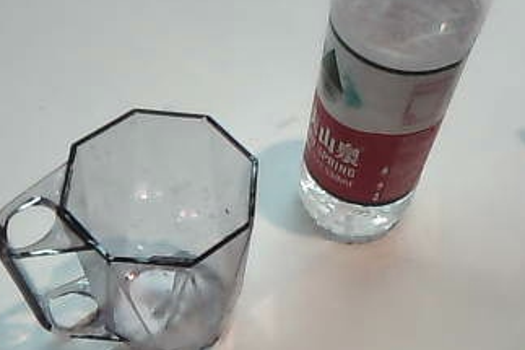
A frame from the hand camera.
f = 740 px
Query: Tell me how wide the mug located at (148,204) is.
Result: 10.0 cm.
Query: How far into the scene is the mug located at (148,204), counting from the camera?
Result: 35.2 cm.
